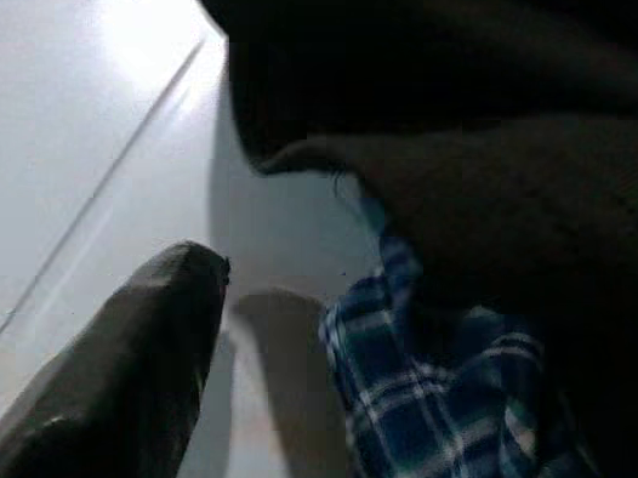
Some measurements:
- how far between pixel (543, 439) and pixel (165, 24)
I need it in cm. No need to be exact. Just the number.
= 15
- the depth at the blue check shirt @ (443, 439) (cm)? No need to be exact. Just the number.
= 8
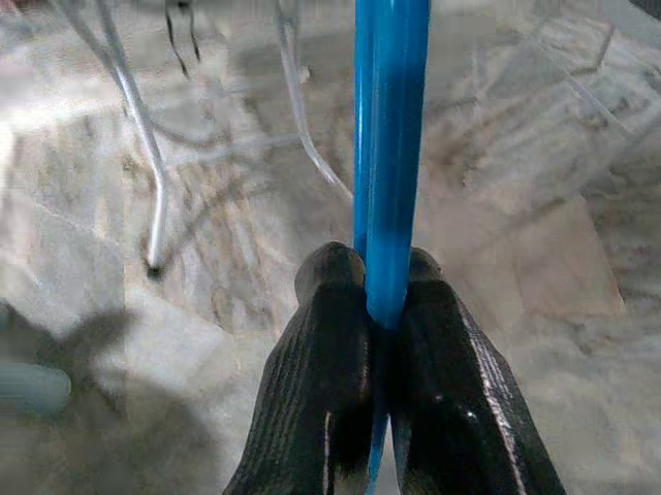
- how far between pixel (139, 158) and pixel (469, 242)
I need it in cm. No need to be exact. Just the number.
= 89
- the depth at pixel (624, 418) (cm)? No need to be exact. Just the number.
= 79
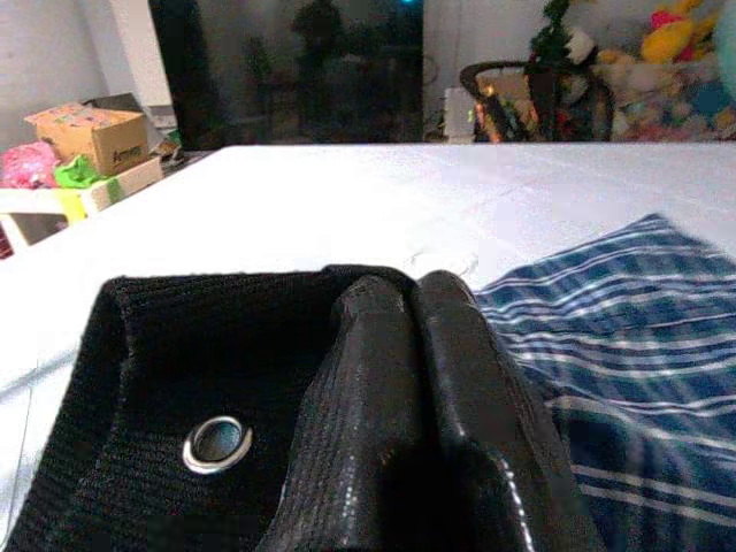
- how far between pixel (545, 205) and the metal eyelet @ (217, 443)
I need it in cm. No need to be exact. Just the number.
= 45
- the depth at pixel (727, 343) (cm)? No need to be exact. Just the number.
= 21
